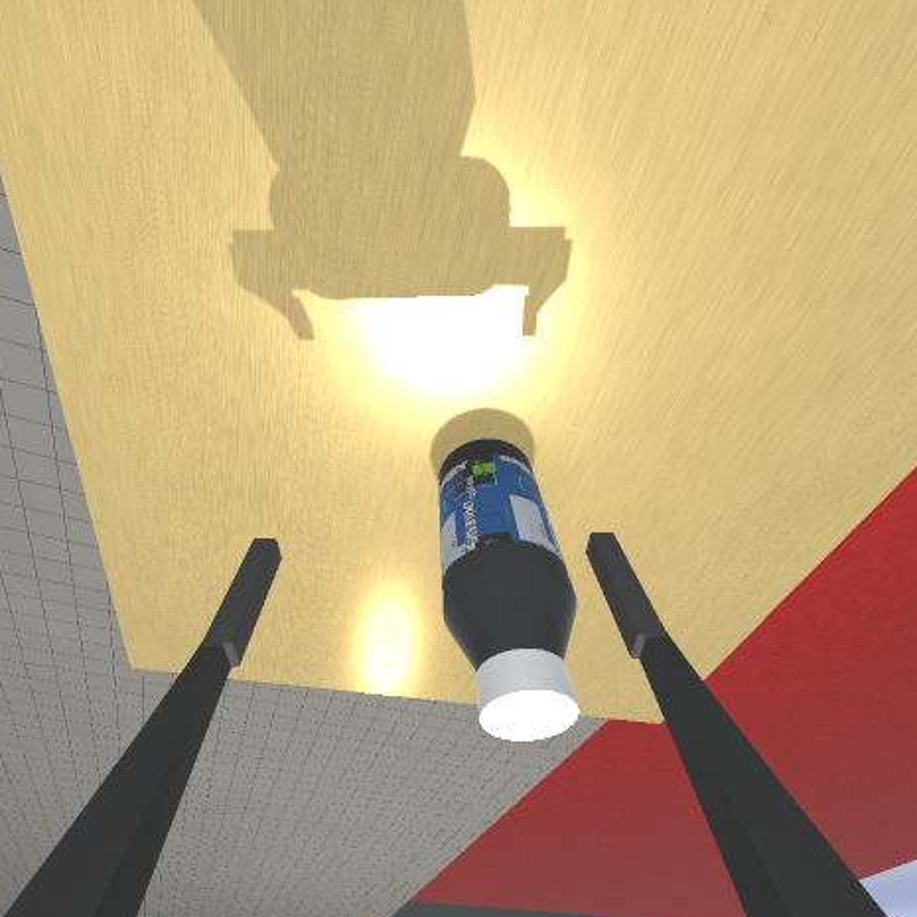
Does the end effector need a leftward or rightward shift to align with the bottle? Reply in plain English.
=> Right, as far as I can tell.
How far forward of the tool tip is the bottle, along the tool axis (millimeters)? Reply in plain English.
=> Approximately 14 mm.
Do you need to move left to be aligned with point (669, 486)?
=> No.
